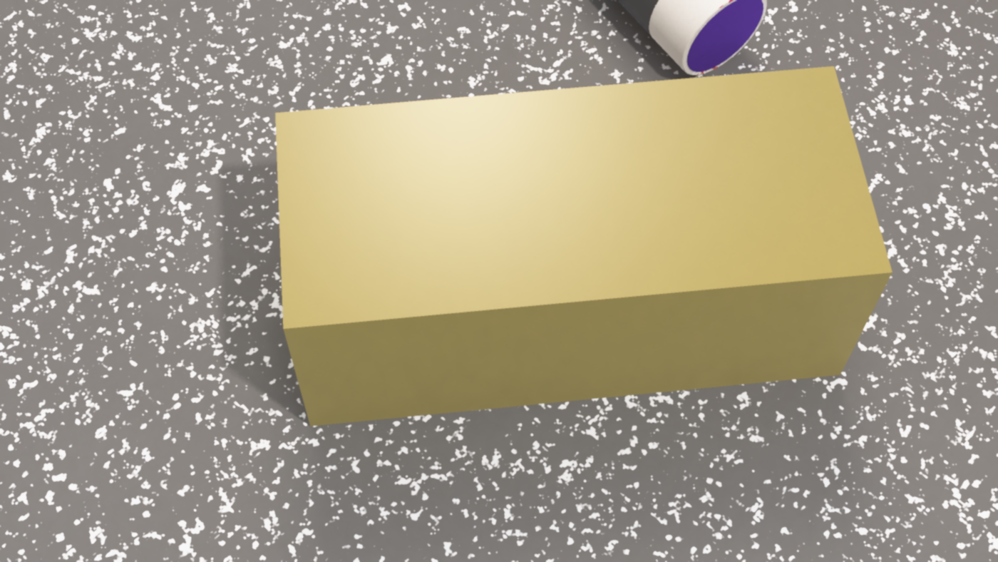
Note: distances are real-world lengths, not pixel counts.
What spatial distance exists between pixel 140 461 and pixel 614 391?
4.03 inches

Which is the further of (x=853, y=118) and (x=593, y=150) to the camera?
(x=853, y=118)

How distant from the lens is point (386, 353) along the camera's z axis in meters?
0.275

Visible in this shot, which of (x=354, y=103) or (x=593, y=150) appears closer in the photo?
(x=593, y=150)

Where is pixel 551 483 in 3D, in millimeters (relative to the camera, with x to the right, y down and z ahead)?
(11, 43, 296)

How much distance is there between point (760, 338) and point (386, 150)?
0.086 meters

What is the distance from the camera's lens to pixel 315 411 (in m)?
0.295

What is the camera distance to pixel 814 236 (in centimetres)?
27.3

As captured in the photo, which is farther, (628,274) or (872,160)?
(872,160)

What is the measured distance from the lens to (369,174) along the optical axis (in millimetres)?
279

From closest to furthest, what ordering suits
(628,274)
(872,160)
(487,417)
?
1. (628,274)
2. (487,417)
3. (872,160)

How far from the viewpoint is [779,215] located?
27.5 cm

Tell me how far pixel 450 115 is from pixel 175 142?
3.36 inches

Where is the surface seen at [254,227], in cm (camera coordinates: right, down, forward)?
(-5.7, -1.3, 32.6)

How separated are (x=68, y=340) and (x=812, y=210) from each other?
0.164 m

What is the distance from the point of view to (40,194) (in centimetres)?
33.0

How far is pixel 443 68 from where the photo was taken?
34.9cm

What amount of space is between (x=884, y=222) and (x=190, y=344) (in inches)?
6.38

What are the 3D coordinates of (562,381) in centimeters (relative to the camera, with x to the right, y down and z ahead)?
(1.3, 2.1, 29.6)

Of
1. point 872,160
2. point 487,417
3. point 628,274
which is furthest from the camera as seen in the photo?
point 872,160

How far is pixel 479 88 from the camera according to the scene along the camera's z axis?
1.136ft

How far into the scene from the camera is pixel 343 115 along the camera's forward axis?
28.6 centimetres

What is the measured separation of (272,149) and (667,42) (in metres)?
0.098
